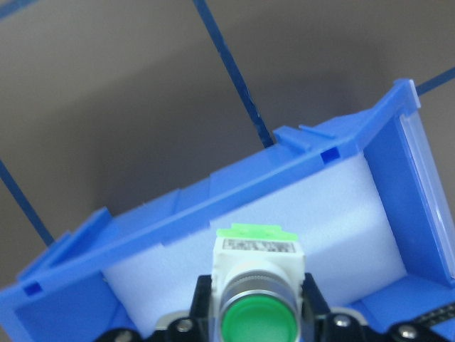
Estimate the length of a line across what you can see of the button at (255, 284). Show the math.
Physical size ≈ 3.9 cm
Endpoints: (211, 282), (300, 286)
Apparent size = sqrt((300 - 211)^2 + (286 - 282)^2) = 89 px
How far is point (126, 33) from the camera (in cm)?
29.9
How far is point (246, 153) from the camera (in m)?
0.326
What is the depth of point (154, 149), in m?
0.322
